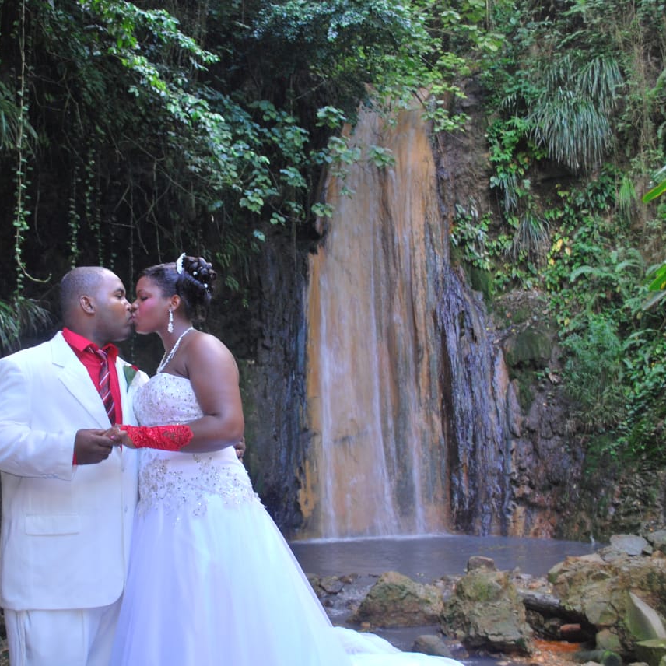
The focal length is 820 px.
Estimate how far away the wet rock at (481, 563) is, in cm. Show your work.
Edge pixels: (466, 565), (495, 563)
Actual size ≈ 26.9 cm
Apparent size = √((495 - 466)² + (565 - 563)²) = 29 px
Depth = focal length · actual size / apparent size = 820 · 26.9 / 29 = 760.6 cm
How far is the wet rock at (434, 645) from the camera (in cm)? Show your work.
Edge pixels: (411, 648), (452, 653)
Actual size ≈ 27.8 cm
Apparent size = √((452 - 411)² + (653 - 648)²) = 41 px
Depth = focal length · actual size / apparent size = 820 · 27.8 / 41 = 556.0 cm
